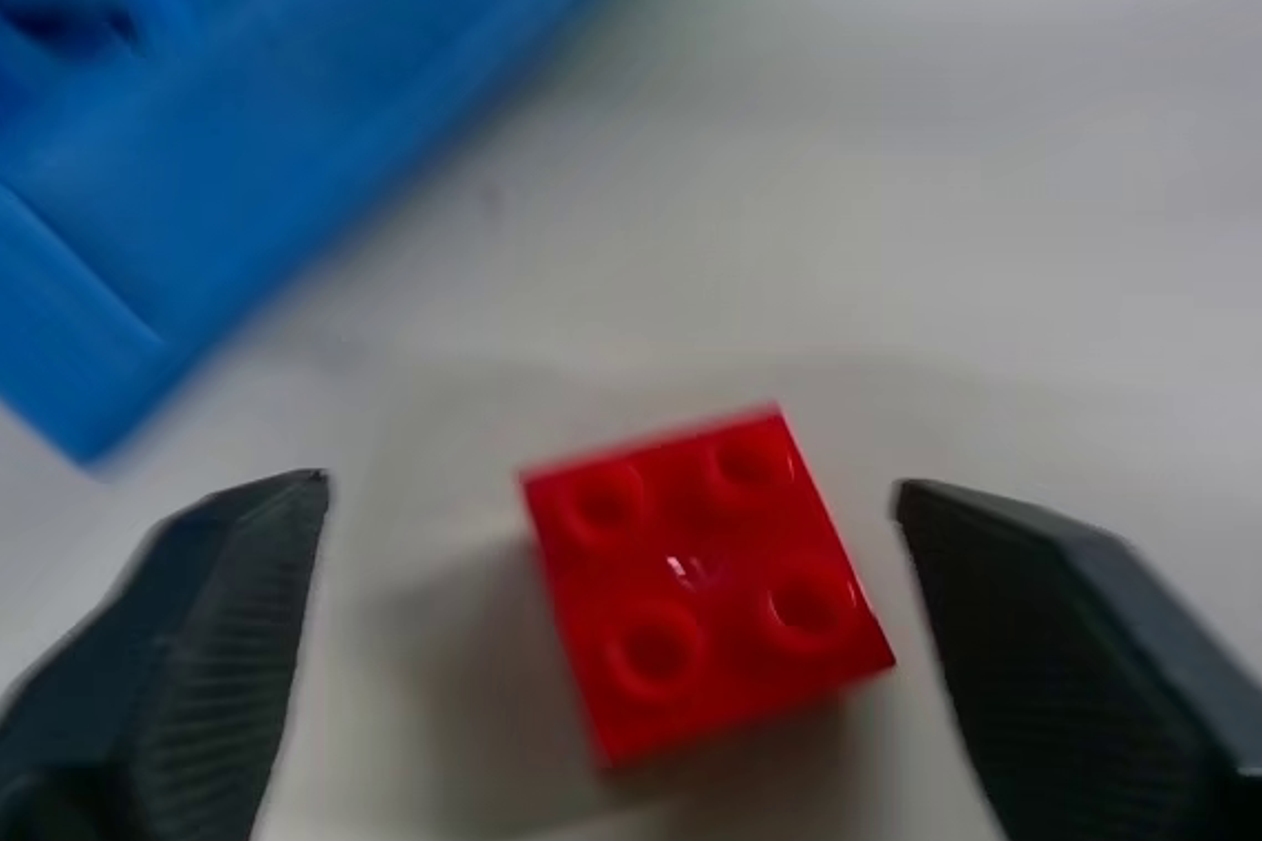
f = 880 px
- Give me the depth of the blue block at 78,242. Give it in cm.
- The depth is 11.2 centimetres.
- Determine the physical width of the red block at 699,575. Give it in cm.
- About 3.3 centimetres across.
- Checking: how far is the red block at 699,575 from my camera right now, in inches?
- Its depth is about 3.8 inches.
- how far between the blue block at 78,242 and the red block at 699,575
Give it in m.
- Approximately 0.089 metres.
